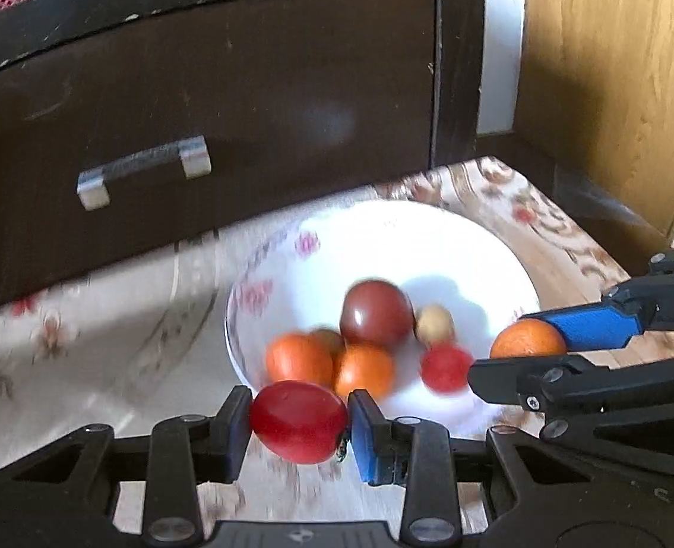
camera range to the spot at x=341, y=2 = 0.260 m
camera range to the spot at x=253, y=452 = 0.225 m
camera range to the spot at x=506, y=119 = 0.899 m
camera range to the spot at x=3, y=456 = 0.206 m
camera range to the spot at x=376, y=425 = 0.114 m
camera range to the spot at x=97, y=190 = 0.255 m
